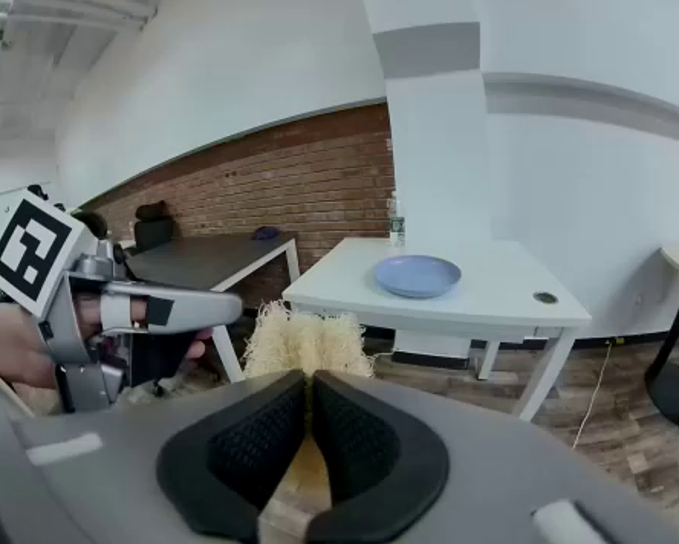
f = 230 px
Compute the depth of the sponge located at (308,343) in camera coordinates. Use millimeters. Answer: Roughly 115 mm from the viewpoint.
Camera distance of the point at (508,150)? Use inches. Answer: It's about 36.1 in away.
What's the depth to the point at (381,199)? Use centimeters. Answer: Roughly 121.6 cm from the viewpoint.
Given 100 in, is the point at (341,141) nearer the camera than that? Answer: Yes
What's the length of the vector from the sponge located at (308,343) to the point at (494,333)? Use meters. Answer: I'd say 0.547 m.
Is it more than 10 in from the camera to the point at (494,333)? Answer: Yes
